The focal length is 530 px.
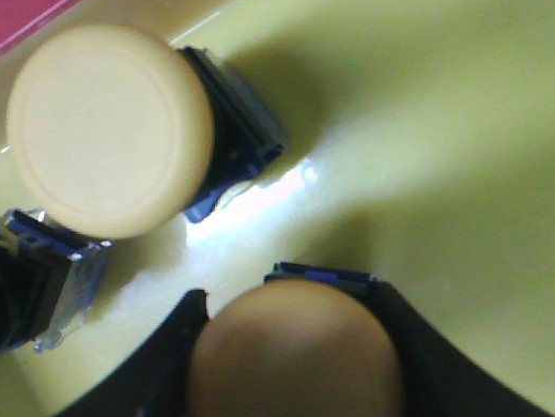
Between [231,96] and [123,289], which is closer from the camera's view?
[231,96]

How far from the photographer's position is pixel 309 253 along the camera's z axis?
17.2 centimetres

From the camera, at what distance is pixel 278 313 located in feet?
0.28

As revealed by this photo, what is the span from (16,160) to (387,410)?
0.257 ft

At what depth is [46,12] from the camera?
143 mm

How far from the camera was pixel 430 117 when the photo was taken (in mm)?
160

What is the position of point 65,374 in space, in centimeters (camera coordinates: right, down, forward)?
(-7.5, 5.8, 19.2)

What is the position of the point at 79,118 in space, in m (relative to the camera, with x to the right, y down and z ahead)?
(-0.036, -0.016, 0.096)

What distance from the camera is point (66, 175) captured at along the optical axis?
9.7 centimetres

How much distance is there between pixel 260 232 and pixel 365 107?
53 mm

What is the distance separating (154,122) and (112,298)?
10.9 cm

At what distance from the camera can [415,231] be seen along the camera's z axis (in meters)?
0.17

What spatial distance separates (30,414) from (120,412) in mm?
146

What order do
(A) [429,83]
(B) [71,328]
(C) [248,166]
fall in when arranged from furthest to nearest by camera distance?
(B) [71,328]
(A) [429,83]
(C) [248,166]

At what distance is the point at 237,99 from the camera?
0.14 metres

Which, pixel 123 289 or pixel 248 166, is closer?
pixel 248 166

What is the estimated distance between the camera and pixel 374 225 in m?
0.17

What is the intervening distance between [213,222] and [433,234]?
71 mm

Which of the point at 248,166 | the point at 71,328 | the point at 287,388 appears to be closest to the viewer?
the point at 287,388

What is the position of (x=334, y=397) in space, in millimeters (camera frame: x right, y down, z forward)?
(9, 28, 81)

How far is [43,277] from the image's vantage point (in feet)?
0.50

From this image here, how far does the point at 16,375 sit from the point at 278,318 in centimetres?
14.8

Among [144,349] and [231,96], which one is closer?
[144,349]
